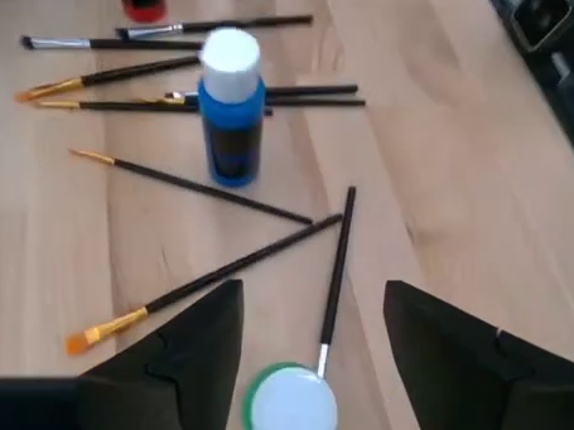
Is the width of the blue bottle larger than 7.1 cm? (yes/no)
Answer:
No.
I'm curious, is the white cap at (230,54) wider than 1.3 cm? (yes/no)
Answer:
Yes.
